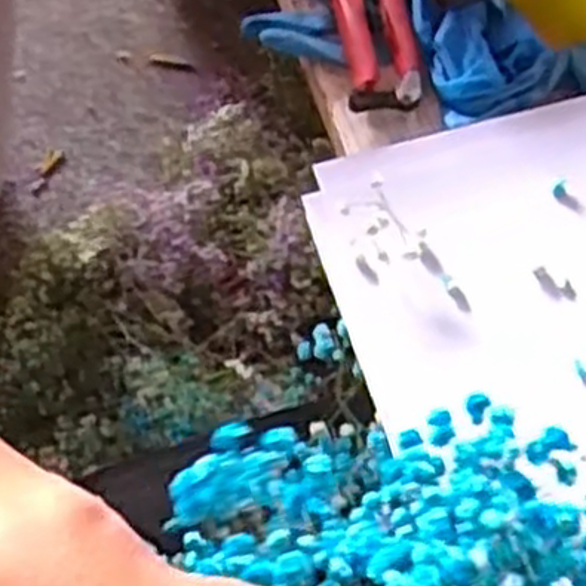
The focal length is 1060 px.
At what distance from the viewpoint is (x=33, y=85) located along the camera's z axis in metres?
1.341

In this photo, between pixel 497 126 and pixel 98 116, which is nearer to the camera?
pixel 497 126

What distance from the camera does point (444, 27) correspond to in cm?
59.2

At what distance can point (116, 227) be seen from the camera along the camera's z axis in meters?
1.190

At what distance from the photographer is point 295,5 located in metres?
0.624

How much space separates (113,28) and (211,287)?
46.7cm

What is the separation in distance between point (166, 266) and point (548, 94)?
2.089 ft

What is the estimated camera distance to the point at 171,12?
1.448 metres

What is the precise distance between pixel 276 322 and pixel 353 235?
628mm

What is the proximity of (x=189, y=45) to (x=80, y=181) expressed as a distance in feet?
0.896

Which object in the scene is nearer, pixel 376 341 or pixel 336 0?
pixel 376 341

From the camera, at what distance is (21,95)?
132.1 centimetres

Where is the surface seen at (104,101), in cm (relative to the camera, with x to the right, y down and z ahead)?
(-24.6, -25.0, 135.5)

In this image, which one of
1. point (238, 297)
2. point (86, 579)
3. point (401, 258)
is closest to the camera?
point (86, 579)

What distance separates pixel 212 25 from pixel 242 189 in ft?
1.143

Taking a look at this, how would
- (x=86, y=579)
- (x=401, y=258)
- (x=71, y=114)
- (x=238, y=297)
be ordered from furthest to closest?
(x=71, y=114) → (x=238, y=297) → (x=401, y=258) → (x=86, y=579)

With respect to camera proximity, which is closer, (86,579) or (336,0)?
(86,579)

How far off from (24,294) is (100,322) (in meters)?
0.088

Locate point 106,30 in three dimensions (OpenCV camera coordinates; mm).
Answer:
(-257, -361, 1419)

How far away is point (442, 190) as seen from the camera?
21.03 inches

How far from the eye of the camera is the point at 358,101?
57.3 cm

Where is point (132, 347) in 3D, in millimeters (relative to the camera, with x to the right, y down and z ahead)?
(-175, 60, 1151)

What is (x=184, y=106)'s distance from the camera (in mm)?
1345
